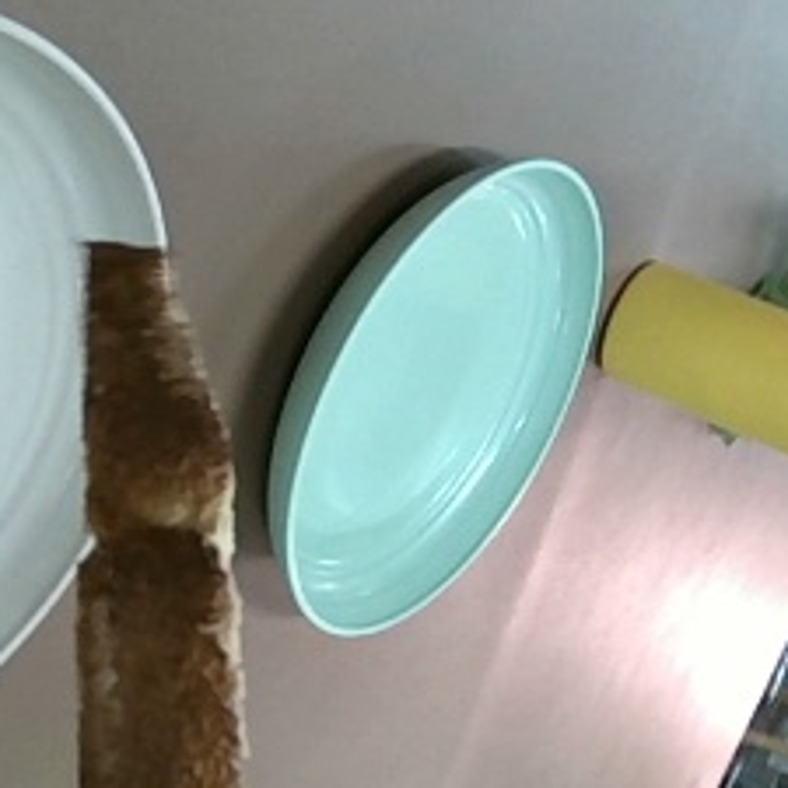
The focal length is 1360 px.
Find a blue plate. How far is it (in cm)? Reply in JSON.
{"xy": [443, 365], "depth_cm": 56.8}
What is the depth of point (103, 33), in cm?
35.1
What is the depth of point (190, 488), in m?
0.145
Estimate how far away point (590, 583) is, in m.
0.859
